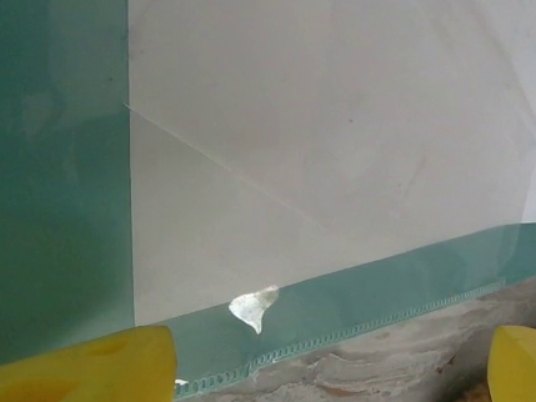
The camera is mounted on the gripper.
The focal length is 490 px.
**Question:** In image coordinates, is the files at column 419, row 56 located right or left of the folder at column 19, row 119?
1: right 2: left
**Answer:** 1

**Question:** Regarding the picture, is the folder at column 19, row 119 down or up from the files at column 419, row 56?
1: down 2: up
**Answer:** 1

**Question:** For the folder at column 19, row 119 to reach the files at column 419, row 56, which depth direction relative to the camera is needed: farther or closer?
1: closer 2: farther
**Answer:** 2

